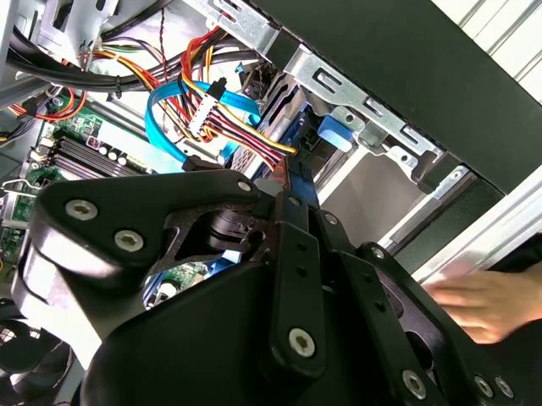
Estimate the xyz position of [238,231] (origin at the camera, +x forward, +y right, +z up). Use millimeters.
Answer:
(113, -11, -10)

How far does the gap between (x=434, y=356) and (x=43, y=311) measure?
101 millimetres

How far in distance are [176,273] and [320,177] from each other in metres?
0.274

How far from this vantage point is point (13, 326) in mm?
330

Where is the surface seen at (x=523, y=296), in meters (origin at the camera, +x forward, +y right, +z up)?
(0.382, 0.293, -0.110)

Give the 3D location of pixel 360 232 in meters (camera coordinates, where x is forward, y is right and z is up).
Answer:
(0.233, 0.063, -0.022)

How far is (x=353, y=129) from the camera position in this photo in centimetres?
15.5

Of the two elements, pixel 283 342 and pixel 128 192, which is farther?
pixel 128 192

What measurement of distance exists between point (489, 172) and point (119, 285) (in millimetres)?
158

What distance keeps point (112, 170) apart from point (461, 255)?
41.0cm

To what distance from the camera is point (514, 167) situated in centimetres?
15.0

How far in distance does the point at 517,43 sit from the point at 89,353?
14.68 inches

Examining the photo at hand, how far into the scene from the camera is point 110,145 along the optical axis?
30.1 centimetres

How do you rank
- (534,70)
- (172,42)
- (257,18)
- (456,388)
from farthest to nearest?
1. (534,70)
2. (172,42)
3. (257,18)
4. (456,388)

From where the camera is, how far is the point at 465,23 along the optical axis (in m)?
0.278

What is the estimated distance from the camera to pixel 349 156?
168 mm

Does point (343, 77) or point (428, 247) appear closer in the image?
point (343, 77)

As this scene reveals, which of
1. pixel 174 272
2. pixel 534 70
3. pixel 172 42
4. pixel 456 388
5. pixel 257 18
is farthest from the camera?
pixel 174 272

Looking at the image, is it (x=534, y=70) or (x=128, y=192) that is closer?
(x=128, y=192)

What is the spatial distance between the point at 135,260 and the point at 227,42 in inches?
7.21

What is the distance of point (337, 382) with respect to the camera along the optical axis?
0.225 ft

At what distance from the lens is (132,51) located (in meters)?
0.261

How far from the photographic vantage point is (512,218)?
1.258ft
